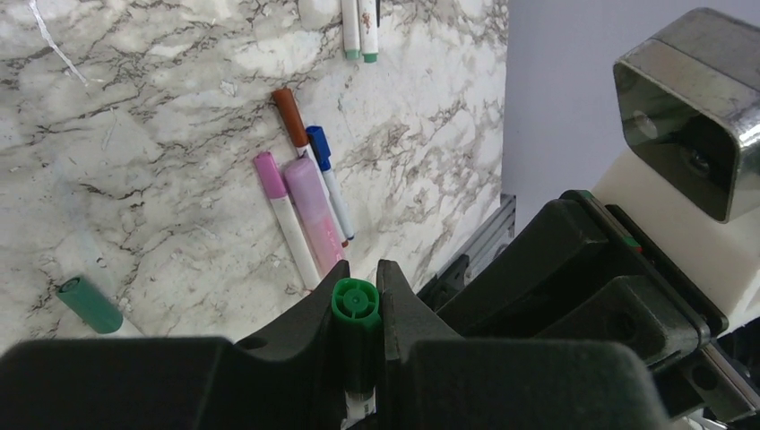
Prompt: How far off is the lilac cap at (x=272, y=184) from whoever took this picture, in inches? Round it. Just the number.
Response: 10

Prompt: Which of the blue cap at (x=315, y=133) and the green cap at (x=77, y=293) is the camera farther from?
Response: blue cap

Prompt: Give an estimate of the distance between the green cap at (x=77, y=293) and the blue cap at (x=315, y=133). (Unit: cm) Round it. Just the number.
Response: 16

